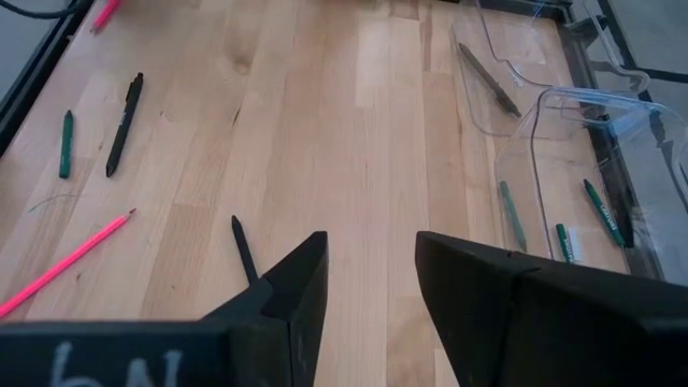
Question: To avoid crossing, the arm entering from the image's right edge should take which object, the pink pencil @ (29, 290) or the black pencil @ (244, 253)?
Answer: The black pencil

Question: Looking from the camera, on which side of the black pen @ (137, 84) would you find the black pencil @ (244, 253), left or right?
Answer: Right

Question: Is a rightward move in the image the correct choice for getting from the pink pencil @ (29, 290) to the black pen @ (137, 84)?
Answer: Yes

